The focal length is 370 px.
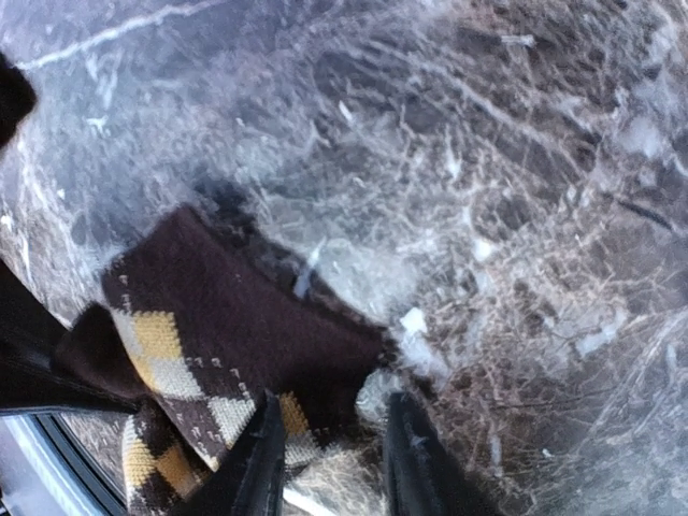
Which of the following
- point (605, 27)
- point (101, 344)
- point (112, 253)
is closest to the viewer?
point (605, 27)

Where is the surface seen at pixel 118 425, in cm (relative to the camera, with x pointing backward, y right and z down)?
(-14.5, -10.5, 8.2)

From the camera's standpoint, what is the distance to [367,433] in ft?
0.317

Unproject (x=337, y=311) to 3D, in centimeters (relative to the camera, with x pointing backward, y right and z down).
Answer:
(-9.8, 0.1, 1.5)

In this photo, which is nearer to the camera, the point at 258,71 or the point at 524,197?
the point at 524,197

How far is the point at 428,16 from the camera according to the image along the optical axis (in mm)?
83

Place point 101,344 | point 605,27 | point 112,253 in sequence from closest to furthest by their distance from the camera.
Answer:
point 605,27, point 101,344, point 112,253

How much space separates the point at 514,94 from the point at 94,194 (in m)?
0.164

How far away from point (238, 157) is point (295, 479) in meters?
0.106

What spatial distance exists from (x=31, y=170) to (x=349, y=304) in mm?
215

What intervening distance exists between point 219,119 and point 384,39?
0.188 ft

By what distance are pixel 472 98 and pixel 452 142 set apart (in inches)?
0.51

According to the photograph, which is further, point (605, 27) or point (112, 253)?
point (112, 253)

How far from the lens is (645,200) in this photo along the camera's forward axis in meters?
0.066

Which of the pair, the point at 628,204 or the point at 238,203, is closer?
the point at 628,204

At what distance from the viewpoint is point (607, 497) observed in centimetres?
7.0

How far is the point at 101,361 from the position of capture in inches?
3.85

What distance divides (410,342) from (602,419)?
0.058 m

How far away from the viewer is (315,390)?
89 millimetres

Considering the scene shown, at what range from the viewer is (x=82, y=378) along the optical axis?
9.0cm

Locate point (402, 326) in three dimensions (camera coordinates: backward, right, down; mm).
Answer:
(-91, 17, 18)

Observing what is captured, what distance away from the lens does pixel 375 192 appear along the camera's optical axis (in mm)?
92

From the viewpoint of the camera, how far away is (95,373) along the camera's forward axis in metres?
0.095
